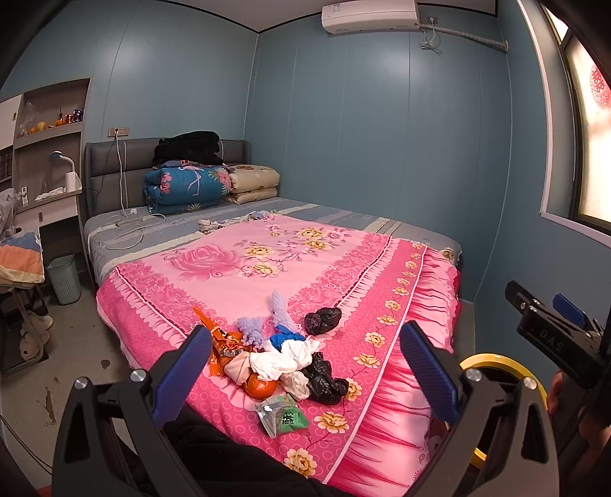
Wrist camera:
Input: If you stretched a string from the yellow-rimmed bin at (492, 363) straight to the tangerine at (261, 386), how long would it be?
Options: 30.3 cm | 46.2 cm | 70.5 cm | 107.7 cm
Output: 46.2 cm
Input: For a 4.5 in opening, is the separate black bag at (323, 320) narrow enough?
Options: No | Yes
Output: Yes
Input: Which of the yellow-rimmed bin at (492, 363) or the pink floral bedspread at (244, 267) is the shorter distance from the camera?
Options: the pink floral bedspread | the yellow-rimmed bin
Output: the yellow-rimmed bin
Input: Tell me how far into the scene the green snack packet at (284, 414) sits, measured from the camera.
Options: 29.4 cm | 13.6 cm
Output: 29.4 cm
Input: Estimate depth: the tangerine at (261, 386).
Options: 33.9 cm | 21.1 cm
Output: 33.9 cm
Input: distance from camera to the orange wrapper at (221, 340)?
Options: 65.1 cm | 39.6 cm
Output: 39.6 cm
